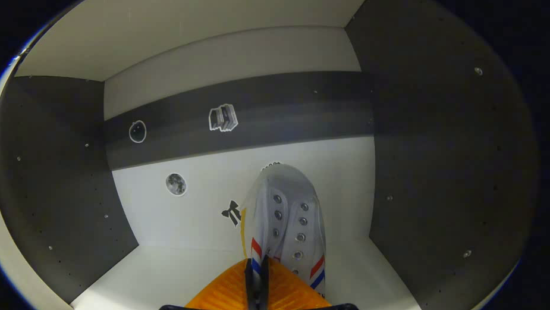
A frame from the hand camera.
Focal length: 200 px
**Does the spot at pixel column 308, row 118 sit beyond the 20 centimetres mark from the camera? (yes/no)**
Yes

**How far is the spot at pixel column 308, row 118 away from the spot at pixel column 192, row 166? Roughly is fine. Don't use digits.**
Twenty centimetres

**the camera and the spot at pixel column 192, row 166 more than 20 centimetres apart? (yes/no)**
Yes

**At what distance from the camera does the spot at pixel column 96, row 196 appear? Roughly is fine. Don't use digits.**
Twenty-two centimetres

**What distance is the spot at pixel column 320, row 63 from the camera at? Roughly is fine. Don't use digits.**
Twenty-seven centimetres

